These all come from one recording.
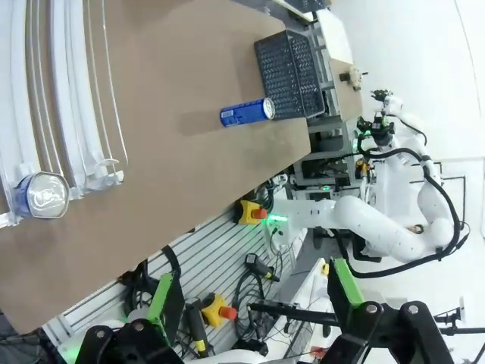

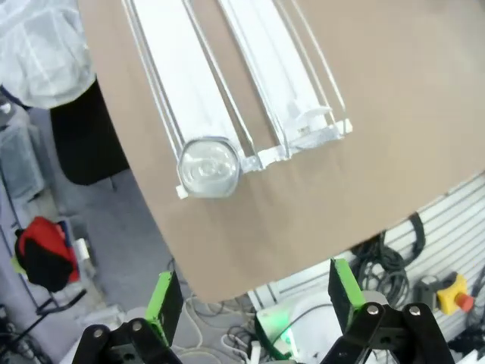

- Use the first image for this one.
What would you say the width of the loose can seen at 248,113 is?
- 5.1 centimeters
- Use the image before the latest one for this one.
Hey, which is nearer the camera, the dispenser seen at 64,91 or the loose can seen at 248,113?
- the dispenser
